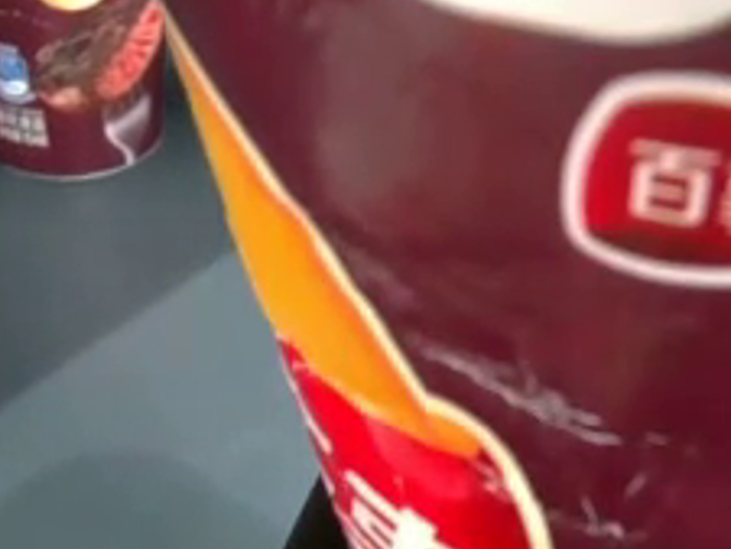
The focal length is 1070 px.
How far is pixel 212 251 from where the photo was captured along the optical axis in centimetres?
37.4

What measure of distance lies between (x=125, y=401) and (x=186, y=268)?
0.200 feet

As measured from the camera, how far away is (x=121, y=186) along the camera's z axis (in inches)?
15.38

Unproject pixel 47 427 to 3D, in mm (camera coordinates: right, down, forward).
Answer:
(-86, 43, 310)

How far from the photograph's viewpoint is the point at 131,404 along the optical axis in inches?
12.65

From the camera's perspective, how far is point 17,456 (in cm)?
30.2

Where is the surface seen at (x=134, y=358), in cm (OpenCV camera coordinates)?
(-6.7, 2.6, 33.4)

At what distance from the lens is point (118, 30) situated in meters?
0.360

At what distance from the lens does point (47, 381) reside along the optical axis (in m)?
0.323

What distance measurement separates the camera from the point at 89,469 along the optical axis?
0.990 ft

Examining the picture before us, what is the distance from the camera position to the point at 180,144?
41.2 centimetres

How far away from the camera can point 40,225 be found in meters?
0.370

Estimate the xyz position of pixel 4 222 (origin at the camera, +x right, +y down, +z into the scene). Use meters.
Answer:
(-0.113, -0.016, 0.369)
